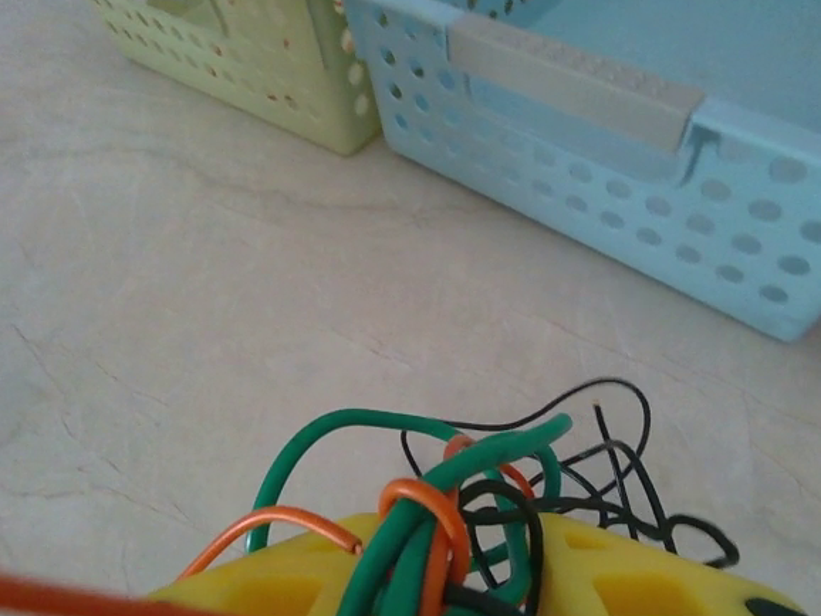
Question: Suppose the blue basket at (715, 138) gets flicked horizontally so it leaves the picture as soon as possible. Does it go right or left?
Answer: Right

Question: With col = 1 - int(2 * x / width), which index would the yellow basket at (270, 53) get, column 1 or column 0?
Answer: Column 1

Question: In a selfie-style mirrored version of this photo, is the yellow basket at (270, 53) on the left side?
Answer: No

